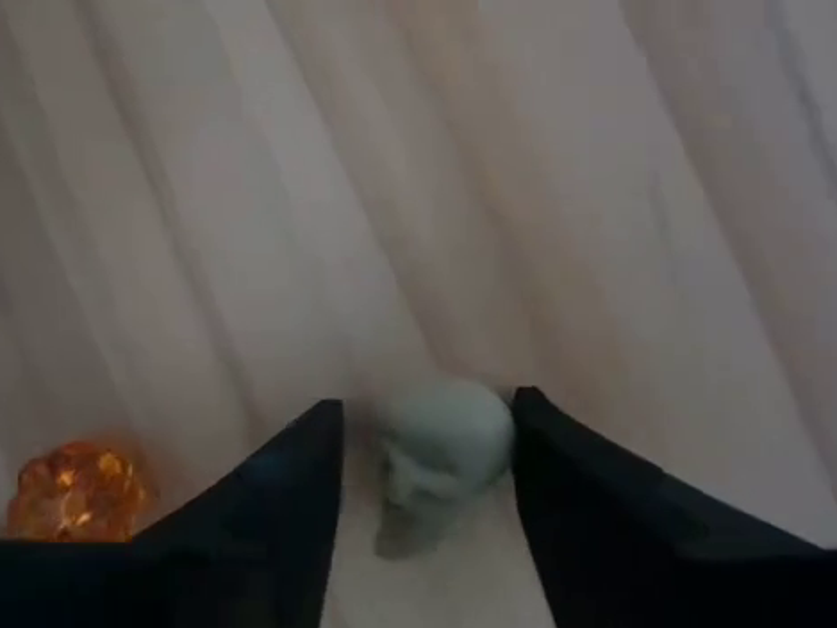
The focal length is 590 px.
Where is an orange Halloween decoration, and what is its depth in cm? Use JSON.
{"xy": [81, 496], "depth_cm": 10.3}
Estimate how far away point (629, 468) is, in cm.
7.6
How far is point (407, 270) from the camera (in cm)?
10.7
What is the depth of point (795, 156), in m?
0.100
